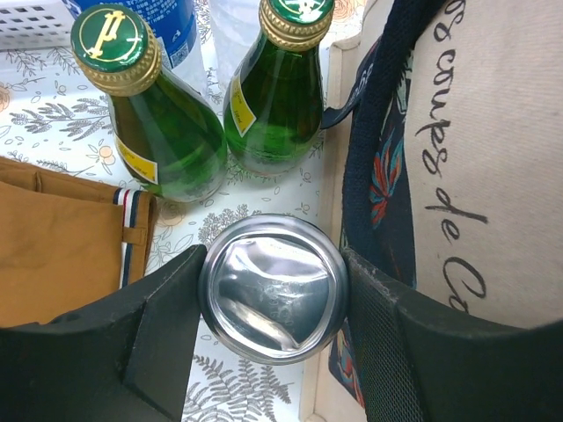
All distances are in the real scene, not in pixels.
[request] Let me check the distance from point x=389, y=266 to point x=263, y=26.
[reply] About 0.117 m, straight-line.
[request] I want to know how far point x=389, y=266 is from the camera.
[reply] Somewhere near 0.162 m.
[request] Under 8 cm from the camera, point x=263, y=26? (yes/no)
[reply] No
